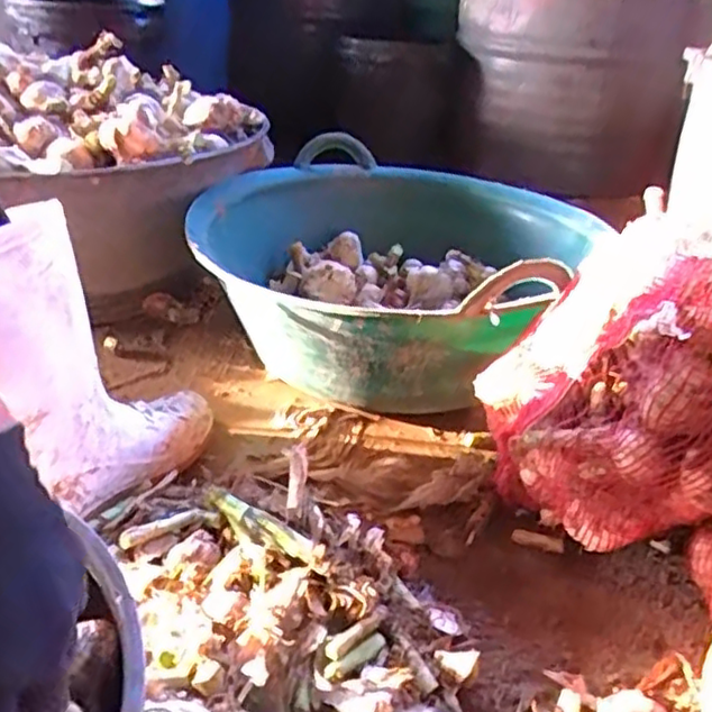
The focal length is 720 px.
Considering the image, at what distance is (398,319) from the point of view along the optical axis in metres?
0.70

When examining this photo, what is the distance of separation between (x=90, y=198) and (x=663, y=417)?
0.66 m

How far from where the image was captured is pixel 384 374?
2.547 feet

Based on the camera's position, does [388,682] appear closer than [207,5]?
Yes

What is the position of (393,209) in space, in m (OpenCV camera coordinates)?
(0.061, -0.238, 1.172)

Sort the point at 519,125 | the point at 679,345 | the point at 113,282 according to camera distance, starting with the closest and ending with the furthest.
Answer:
1. the point at 679,345
2. the point at 113,282
3. the point at 519,125

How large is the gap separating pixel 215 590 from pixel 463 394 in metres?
0.37

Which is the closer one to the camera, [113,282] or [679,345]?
[679,345]

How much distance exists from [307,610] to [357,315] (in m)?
0.28

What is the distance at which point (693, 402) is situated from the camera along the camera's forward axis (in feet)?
1.57

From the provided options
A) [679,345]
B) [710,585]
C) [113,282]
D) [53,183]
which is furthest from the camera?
[113,282]

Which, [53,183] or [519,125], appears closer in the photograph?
[53,183]

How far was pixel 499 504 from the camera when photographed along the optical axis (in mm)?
710

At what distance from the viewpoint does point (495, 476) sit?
72.3 centimetres

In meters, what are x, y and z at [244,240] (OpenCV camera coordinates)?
(-0.156, -0.161, 1.008)

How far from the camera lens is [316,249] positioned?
3.540 feet

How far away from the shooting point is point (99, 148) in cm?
86.7

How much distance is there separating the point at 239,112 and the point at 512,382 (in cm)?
57.7

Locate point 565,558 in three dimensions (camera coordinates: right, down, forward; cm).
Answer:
(19.5, 18.9, 67.1)

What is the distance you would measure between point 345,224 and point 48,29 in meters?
0.66

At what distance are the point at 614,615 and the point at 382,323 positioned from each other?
1.090 feet

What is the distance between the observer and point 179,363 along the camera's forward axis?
907mm

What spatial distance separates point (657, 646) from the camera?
596 millimetres
